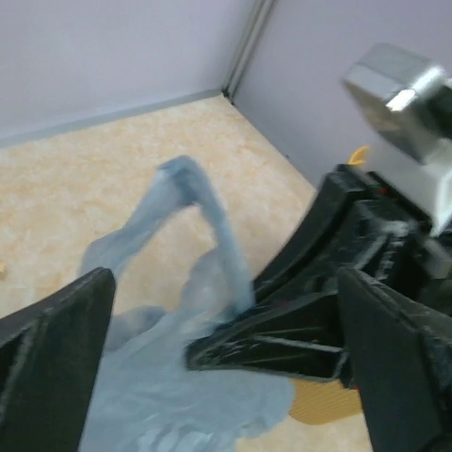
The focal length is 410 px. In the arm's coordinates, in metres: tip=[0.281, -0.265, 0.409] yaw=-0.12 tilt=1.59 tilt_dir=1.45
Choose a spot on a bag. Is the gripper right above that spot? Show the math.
Bag: at (178, 378)
Where the gripper would land: (170, 369)
Error right in the image ≈ 0.007 m
Error up in the image ≈ -0.001 m
Image right, in the arm's axes = (cos(yaw), sin(yaw)) = (cos(-0.12), sin(-0.12)) = (0.993, -0.120)
Image up, in the arm's axes = (-sin(yaw), cos(yaw)) = (0.120, 0.993)
Move = error right * image right + error up * image up = 0.007 * (0.993, -0.120) + (-0.001) * (0.120, 0.993) = (0.007, -0.002) m
Goal = tip + move = (0.281, -0.265) + (0.007, -0.002) = (0.288, -0.267) m
Distance to move = sqrt(0.007^2 + (-0.002)^2) = 0.007 m
Lined up (within 0.02 m)? 0.007 < 0.02, so yes
